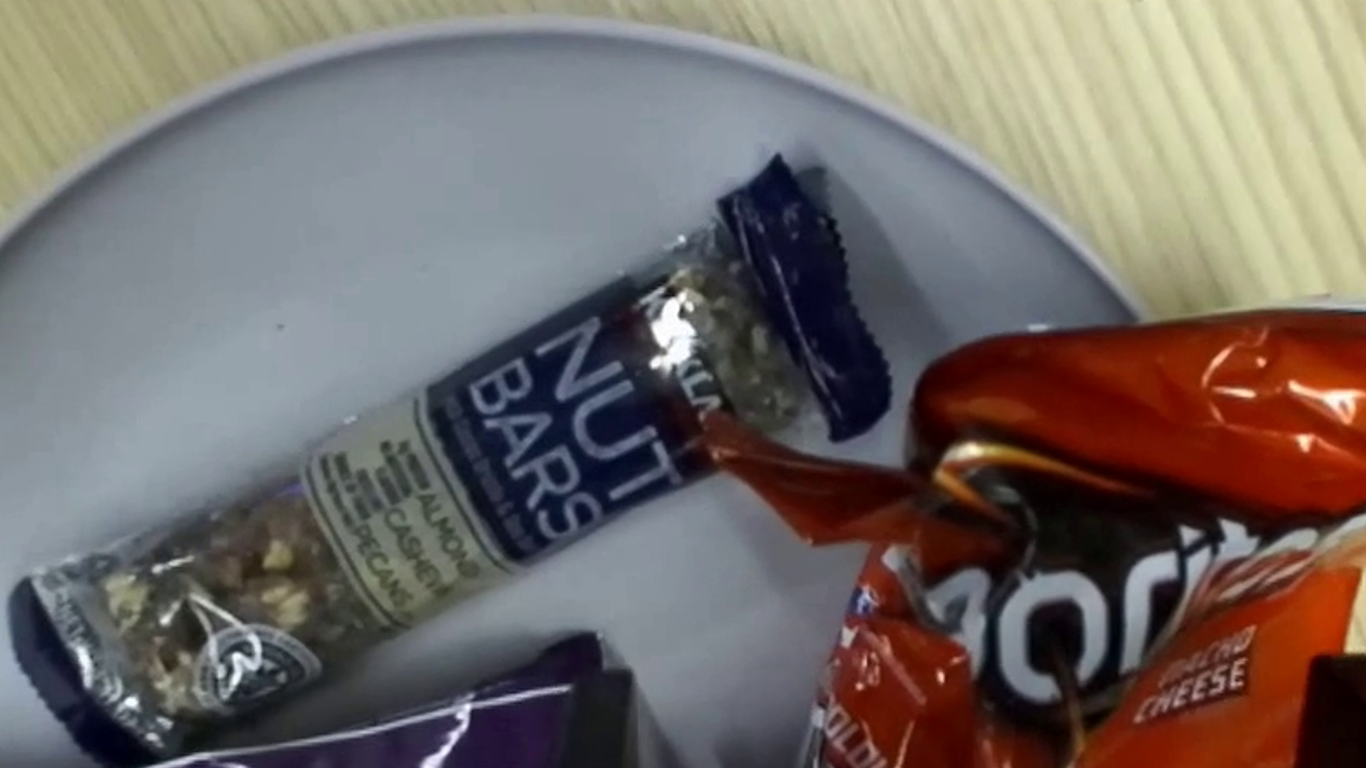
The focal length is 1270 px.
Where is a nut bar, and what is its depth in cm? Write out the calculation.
Location: (177, 626)
Opposite edges: (59, 718), (845, 281)
Size in the image = √((845 - 59)² + (718 - 281)²) = 899 px
True size ≈ 15.7 cm
Distance from the camera = focal length × true size / size in the image = 1270 × 15.7 / 899 = 22.2 cm
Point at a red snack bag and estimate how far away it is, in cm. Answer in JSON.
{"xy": [1148, 496], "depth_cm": 15.4}
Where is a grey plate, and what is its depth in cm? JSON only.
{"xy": [409, 184], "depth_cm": 21.4}
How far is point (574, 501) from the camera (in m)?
0.208
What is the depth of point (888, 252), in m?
0.215
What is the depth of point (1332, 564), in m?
0.189
